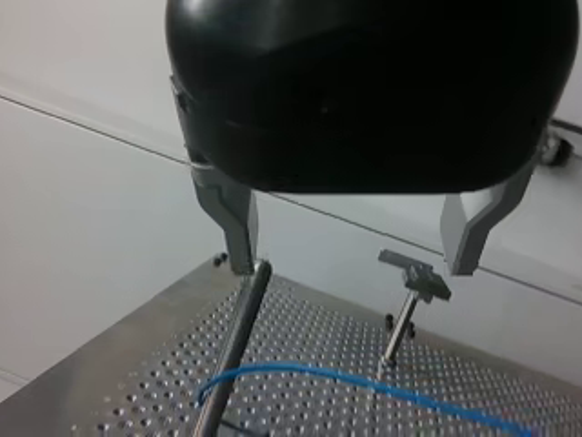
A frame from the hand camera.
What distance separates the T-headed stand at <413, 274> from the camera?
538 millimetres.
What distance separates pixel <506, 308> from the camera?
1146 millimetres.
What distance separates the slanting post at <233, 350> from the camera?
269 millimetres.
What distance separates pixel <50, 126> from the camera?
1277 millimetres.
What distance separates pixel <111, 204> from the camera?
1281 millimetres.
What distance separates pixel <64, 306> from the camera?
1343 millimetres.
